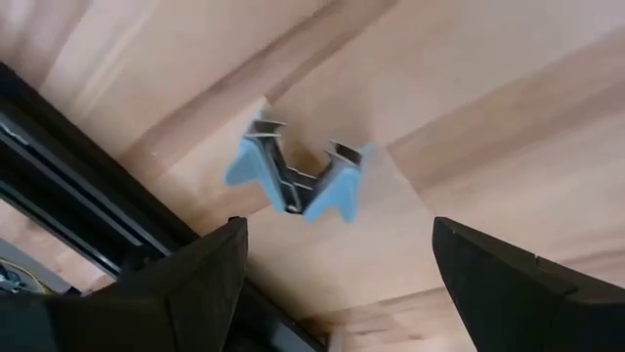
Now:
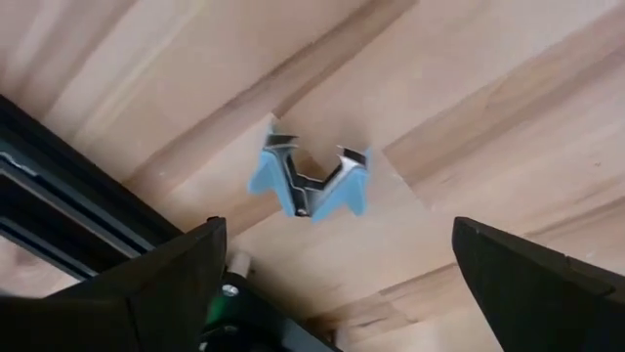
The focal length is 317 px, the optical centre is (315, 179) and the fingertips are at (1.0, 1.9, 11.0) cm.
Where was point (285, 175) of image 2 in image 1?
[270, 168]
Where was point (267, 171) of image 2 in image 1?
[248, 162]
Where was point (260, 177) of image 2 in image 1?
[239, 167]
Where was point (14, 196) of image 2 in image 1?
[12, 163]
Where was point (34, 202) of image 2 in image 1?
[30, 170]
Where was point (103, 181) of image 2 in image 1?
[96, 155]
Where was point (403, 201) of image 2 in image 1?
[408, 208]
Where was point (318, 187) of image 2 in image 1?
[310, 184]
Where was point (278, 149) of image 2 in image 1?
[261, 138]
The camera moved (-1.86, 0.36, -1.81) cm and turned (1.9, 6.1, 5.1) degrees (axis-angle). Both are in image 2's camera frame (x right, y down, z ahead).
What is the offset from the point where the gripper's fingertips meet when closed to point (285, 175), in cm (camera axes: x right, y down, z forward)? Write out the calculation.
Same point in image 1: (270, 168)
Lens distortion: small
Corrected for the turn = (270, 168) rotated by (-1.9, -6.1, -5.1) degrees = (235, 184)
Disparity in x = 235 − 285 = -50 px
Pixels from centre = 235 − 315 = -80 px
Depth = (focal length × move right − pixels from centre × move ahead) / disparity = (317 × (-1.86) − (-80) × (-1.81)) / (-50) = (-589.62 − 144.8) / (-50) = -734.42 / (-50) = 14.7 cm
Right of the camera = (x − centre x) × depth / focal length = (285 − 315) × 14.7 / 317 = -1.4 cm
Down from the camera = (y − centre y) × depth / focal length = (175 − 179) × 14.7 / 317 = -0.2 cm
From the fingertips = (right, down, depth) − fingertips = (-1.4, -0.2, 14.7) − (1.0, 1.9, 11.0) = (-2.4, -2.1, 3.7) cm
Is that point where the fingertips would close? no
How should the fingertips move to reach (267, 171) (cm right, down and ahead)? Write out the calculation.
Same point in image 1: (248, 162)
Lens distortion: small
Corrected for the turn = (248, 162) rotated by (-1.9, -6.1, -5.1) degrees = (211, 180)
Disparity in x = 211 − 267 = -56 px
Pixels from centre = 211 − 315 = -104 px
Depth = (focal length × move right − pixels from centre × move ahead) / disparity = (317 × (-1.86) − (-104) × (-1.81)) / (-56) = (-589.62 − 188.24) / (-56) = -777.86 / (-56) = 13.9 cm
Right of the camera = (x − centre x) × depth / focal length = (267 − 315) × 13.9 / 317 = -2.1 cm
Down from the camera = (y − centre y) × depth / focal length = (171 − 179) × 13.9 / 317 = -0.4 cm
From the fingertips = (right, down, depth) − fingertips = (-2.1, -0.4, 13.9) − (1.0, 1.9, 11.0) = (-3.1, -2.3, 2.9) cm
Is that point where the fingertips would close? no
